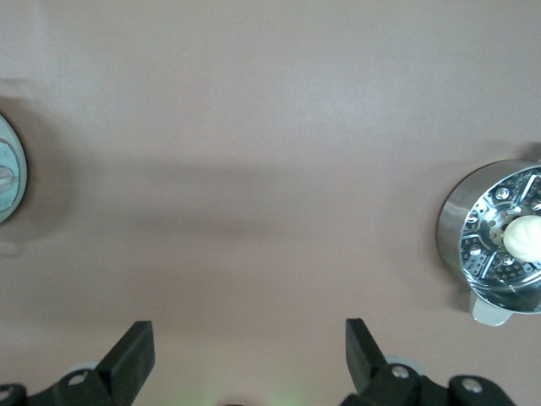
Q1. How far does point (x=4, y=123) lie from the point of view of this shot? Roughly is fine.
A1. 531mm.

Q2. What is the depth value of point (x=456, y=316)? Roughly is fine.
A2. 608mm.

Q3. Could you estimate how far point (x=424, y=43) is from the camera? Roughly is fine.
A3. 506mm.

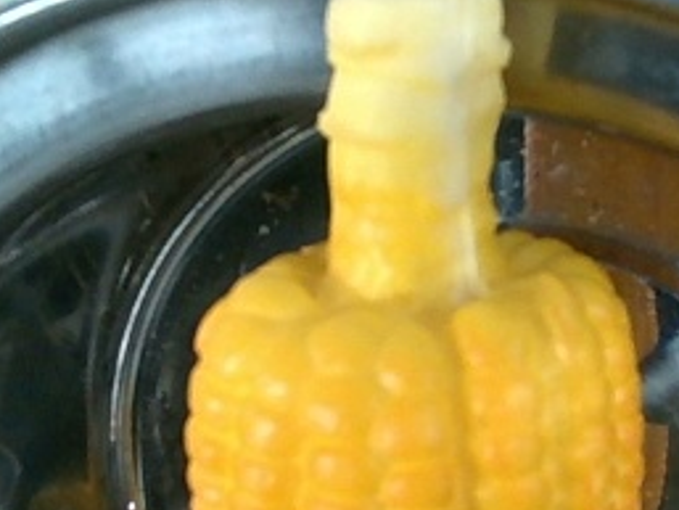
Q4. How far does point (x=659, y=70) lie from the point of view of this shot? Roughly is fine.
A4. 105mm.

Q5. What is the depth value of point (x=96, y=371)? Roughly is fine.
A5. 197mm.

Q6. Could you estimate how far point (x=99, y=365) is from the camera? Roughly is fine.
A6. 196mm.

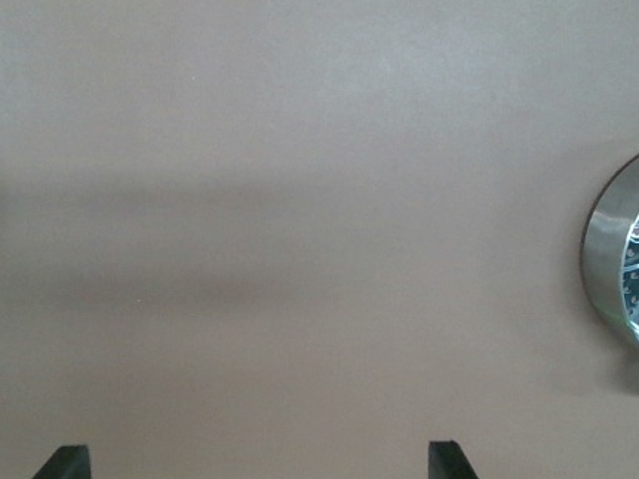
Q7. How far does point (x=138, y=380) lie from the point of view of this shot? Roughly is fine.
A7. 633mm.

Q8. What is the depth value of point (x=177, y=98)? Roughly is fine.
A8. 566mm.

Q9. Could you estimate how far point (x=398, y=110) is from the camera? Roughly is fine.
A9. 570mm.

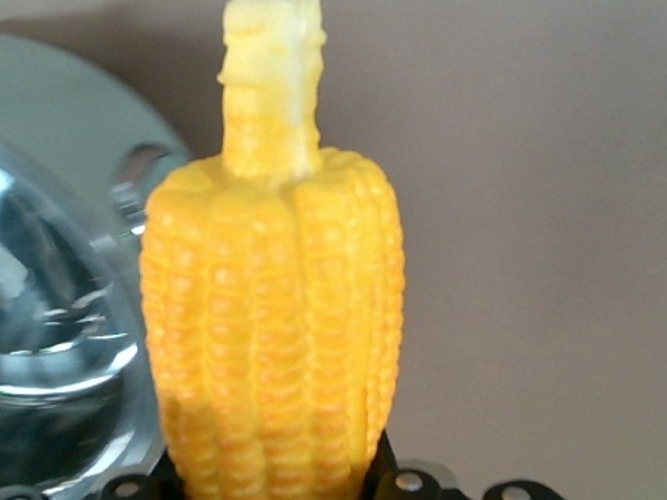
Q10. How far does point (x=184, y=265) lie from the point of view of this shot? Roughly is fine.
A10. 101mm.

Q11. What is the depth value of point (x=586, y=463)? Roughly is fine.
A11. 455mm.

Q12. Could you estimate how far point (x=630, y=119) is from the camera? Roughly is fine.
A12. 335mm.

